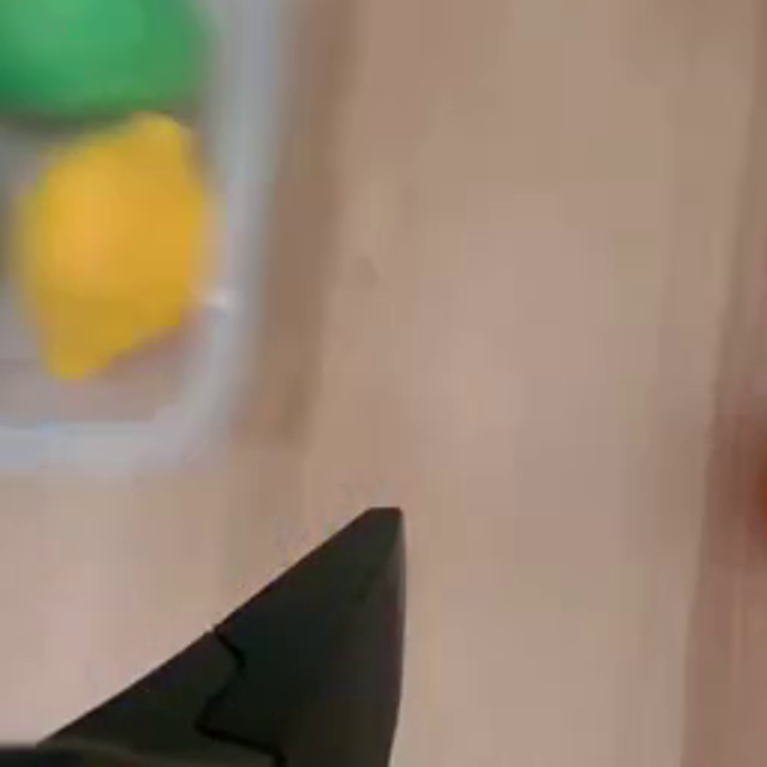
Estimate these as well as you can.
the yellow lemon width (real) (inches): 1.7
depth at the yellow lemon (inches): 8.2
